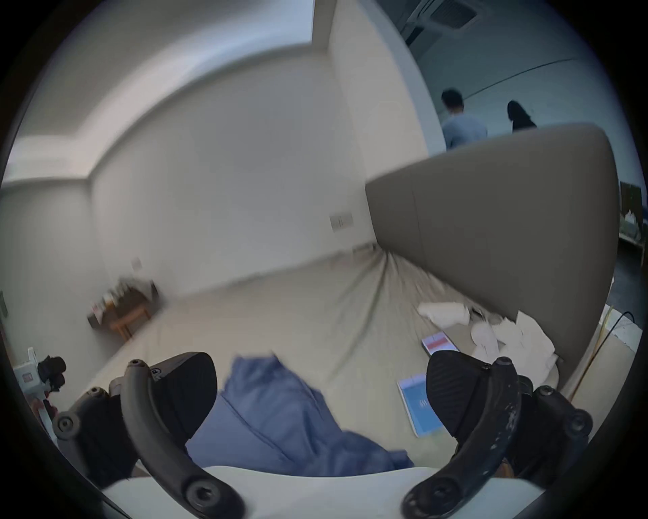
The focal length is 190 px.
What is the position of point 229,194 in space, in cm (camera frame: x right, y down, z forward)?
(-76.3, -53.3, 137.8)

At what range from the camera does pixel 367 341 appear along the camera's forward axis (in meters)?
0.551

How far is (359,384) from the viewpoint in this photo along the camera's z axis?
1.337ft

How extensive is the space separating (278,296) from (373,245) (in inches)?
34.44

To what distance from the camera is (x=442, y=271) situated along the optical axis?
0.687m

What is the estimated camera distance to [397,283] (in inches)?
32.80

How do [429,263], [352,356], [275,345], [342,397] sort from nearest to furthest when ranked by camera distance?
1. [342,397]
2. [352,356]
3. [275,345]
4. [429,263]

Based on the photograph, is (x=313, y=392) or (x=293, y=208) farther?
(x=293, y=208)

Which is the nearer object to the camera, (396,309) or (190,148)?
(396,309)

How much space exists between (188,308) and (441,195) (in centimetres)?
171.6

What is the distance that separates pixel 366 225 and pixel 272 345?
1190 millimetres

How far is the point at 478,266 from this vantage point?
46.6 centimetres

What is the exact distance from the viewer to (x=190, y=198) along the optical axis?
4.415ft

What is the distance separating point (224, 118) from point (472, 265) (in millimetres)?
1922

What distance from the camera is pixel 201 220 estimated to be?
140.5cm

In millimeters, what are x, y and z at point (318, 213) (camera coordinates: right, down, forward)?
(-46, -365, 1475)

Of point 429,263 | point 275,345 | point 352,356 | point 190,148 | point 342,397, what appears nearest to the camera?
point 342,397

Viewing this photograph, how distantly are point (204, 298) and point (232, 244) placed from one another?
509 millimetres

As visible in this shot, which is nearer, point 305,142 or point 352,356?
point 352,356

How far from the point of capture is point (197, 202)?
1362 millimetres

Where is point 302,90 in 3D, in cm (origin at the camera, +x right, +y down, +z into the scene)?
(-17.6, -141.3, 118.9)

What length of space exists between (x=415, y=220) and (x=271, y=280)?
1024mm

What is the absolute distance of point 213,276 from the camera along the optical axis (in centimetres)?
153.4
